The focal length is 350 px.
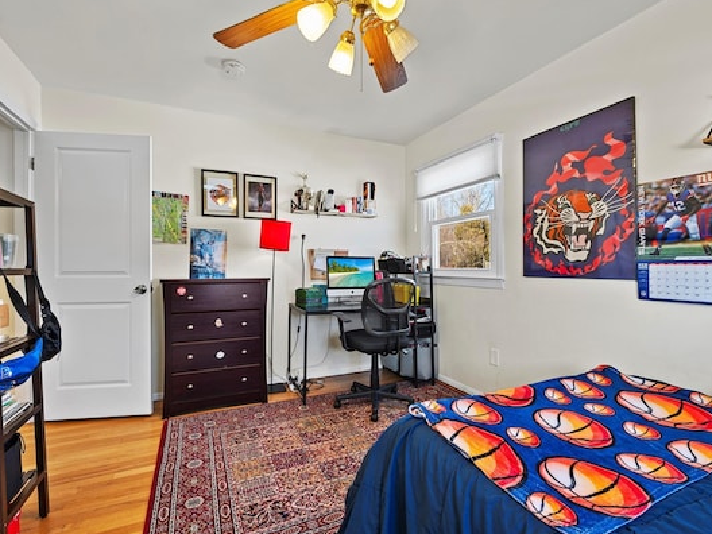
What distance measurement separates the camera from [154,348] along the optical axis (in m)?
2.76

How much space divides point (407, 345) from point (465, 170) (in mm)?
1520

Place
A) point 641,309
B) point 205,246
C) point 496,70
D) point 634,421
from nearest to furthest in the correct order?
point 634,421, point 641,309, point 496,70, point 205,246

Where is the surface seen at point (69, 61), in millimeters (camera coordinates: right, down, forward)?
(-1809, -1296, 2138)

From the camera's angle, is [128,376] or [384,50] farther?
[128,376]

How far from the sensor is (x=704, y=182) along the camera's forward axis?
1621 millimetres

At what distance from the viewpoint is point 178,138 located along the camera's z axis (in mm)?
2838

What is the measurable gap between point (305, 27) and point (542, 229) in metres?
1.87

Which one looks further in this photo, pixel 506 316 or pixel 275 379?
pixel 275 379

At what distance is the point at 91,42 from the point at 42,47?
0.32 meters

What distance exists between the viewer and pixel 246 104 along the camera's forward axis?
278 cm

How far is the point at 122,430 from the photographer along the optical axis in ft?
7.49

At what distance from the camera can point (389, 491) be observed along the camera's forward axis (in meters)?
1.07

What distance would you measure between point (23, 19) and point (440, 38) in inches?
87.4

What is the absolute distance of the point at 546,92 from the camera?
7.59 ft

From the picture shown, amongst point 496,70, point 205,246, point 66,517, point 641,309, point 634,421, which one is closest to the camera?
point 634,421

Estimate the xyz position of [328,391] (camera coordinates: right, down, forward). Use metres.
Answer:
(-0.24, 1.07, 3.03)

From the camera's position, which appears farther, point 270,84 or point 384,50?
point 270,84

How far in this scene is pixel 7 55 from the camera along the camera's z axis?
1976 mm

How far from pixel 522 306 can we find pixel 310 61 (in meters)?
2.15

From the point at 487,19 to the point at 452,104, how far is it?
99 cm

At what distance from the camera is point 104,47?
201 centimetres

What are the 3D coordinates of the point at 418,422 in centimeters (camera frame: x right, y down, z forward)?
(20, 50, 115)
